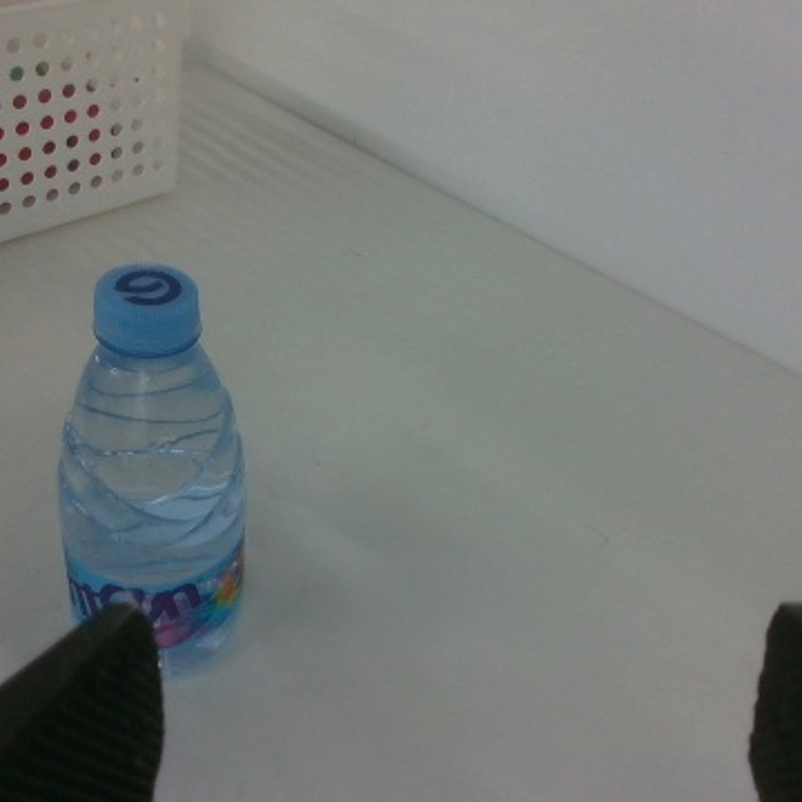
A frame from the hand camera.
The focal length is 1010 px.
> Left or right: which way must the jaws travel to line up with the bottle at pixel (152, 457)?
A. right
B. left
B. left
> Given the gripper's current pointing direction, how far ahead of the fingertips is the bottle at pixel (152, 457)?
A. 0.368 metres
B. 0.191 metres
B. 0.191 metres
